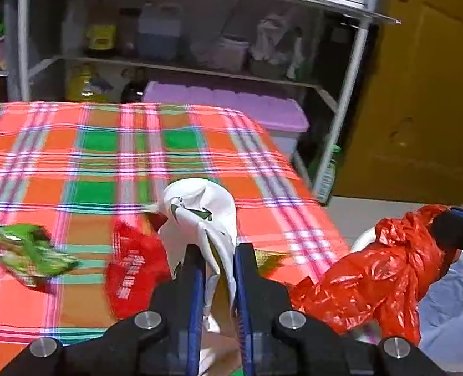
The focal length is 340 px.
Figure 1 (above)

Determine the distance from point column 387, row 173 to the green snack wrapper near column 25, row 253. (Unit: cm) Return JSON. {"result_cm": 133}
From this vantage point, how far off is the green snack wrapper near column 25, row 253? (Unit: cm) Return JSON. {"result_cm": 20}
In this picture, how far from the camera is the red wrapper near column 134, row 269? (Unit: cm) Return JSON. {"result_cm": 25}
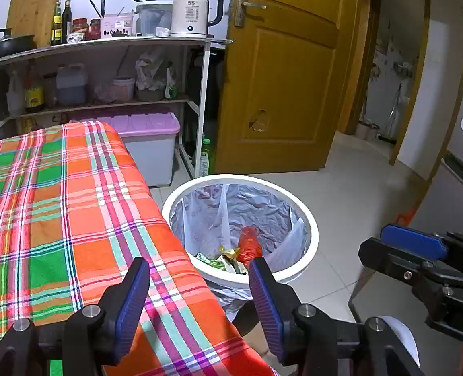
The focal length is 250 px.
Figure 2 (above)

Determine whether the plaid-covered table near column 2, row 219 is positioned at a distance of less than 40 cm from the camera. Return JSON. {"result": true}
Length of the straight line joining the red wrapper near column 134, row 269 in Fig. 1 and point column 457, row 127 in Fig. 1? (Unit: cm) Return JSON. {"result_cm": 142}
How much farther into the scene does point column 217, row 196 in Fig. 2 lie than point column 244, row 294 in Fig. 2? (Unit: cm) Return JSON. {"result_cm": 19}
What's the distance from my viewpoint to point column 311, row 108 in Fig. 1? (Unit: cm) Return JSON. {"result_cm": 134}
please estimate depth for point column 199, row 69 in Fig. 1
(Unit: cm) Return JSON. {"result_cm": 115}
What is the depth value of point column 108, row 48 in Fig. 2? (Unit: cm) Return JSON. {"result_cm": 105}
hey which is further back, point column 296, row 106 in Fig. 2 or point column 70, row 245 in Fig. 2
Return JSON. {"result": "point column 296, row 106 in Fig. 2"}
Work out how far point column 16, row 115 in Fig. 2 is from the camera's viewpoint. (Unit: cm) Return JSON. {"result_cm": 86}
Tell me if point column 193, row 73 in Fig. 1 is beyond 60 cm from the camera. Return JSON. {"result": true}
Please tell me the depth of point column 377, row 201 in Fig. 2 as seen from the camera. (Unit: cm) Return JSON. {"result_cm": 147}
